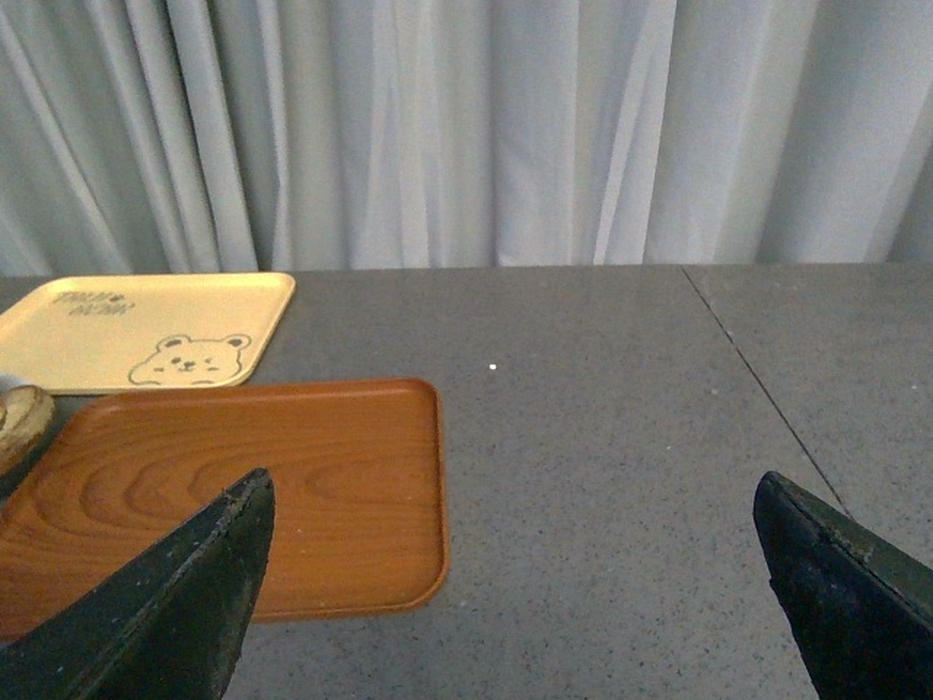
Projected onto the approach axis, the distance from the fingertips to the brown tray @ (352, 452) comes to 276 mm.
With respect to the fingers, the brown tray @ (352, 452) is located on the left.
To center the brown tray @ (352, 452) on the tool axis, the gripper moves 98 mm left and 220 mm down.
